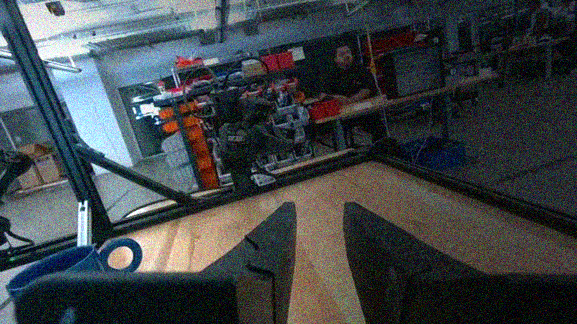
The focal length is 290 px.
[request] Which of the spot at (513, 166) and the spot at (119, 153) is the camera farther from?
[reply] the spot at (119, 153)
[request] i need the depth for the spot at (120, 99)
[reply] That's 17.1 feet.
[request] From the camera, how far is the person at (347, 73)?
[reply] The camera is 8.6 feet from the person at (347, 73).
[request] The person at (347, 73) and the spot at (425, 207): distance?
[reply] Best guess: 7.6 feet.
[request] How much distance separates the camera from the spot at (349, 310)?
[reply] Roughly 1.1 feet from the viewpoint.
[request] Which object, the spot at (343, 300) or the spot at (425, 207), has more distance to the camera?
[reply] The spot at (425, 207), by depth.
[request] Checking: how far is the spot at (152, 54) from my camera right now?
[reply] Estimated at 17.1 feet.
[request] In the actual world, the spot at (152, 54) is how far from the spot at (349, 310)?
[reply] Looks like 19.4 feet.
